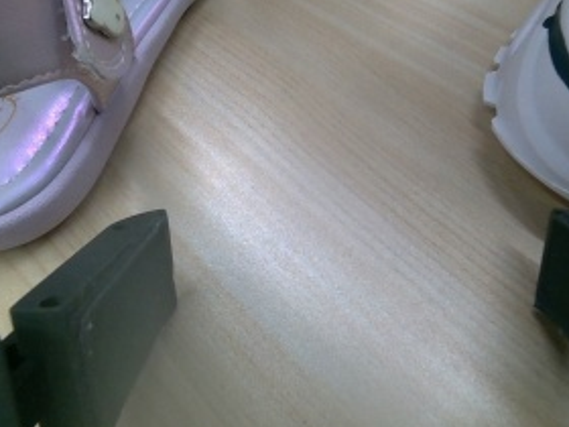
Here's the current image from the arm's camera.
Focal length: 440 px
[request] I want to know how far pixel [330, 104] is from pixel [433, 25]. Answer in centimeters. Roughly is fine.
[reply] 5 cm.
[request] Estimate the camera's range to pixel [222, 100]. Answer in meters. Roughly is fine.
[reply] 0.13 m.
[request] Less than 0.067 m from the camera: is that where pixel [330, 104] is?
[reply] No.
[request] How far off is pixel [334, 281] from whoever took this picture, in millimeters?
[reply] 102 mm.
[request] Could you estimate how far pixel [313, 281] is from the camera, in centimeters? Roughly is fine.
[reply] 10 cm.
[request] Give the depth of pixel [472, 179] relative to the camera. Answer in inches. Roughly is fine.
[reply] 4 in.
